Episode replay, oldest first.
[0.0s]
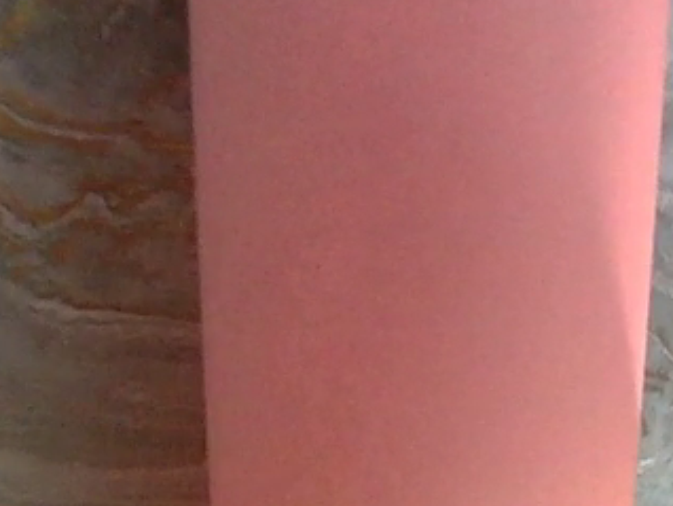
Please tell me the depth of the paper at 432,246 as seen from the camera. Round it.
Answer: 6 centimetres.
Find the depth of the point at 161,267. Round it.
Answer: 9 centimetres.
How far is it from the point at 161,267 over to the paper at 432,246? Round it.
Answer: 4 centimetres.
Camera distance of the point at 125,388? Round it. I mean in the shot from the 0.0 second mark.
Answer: 9 centimetres.
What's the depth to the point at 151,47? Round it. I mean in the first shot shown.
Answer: 8 centimetres.
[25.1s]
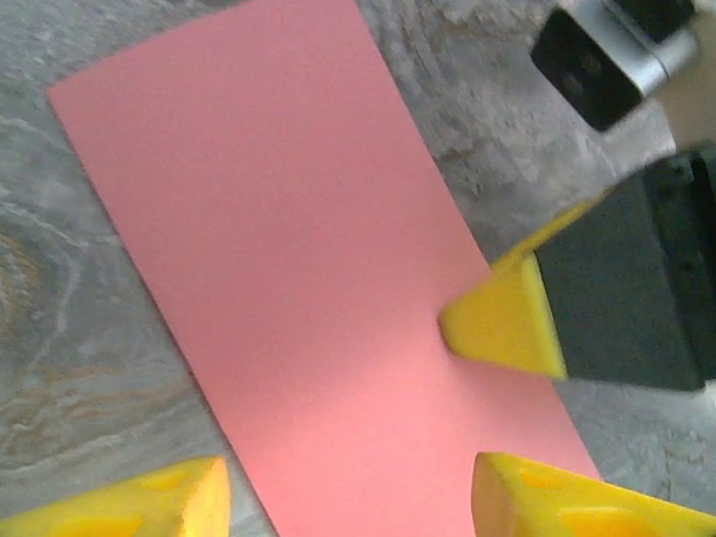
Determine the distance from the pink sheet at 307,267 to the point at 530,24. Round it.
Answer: 18 centimetres.
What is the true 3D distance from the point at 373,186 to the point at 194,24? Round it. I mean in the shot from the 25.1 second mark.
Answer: 8 centimetres.
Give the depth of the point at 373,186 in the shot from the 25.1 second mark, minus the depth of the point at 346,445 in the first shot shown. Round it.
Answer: 15 centimetres.
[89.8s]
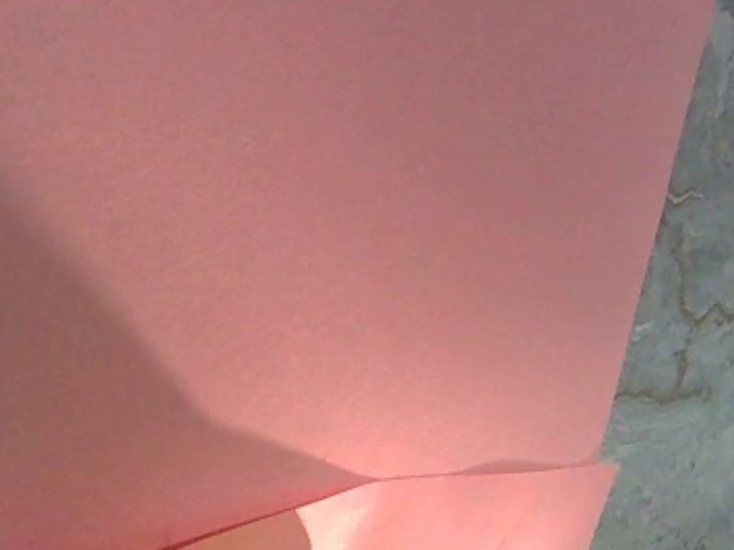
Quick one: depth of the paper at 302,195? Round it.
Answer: 8 centimetres.
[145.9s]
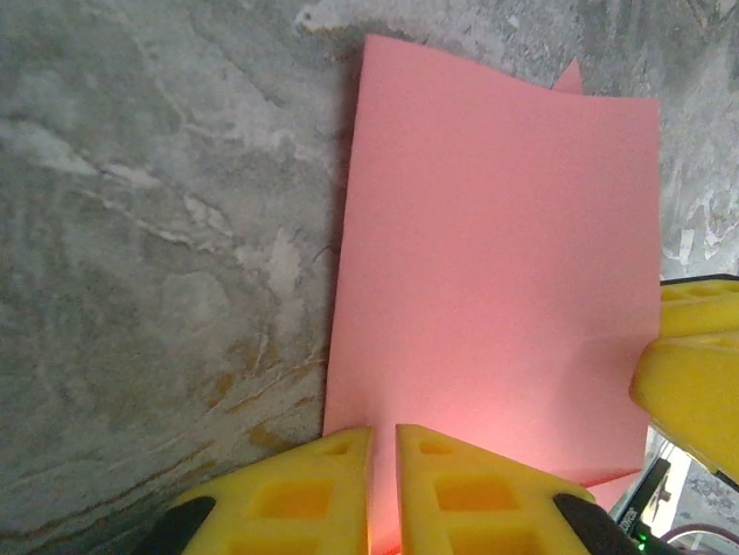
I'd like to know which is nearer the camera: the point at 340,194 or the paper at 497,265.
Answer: The point at 340,194.
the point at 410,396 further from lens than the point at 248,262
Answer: Yes.
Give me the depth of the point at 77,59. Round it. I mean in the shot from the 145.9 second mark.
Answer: 5 centimetres.
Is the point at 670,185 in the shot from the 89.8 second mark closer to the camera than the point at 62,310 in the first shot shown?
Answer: No.
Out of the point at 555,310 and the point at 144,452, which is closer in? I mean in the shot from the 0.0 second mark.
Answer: The point at 555,310.
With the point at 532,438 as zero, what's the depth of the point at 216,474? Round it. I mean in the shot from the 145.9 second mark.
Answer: -6 centimetres.
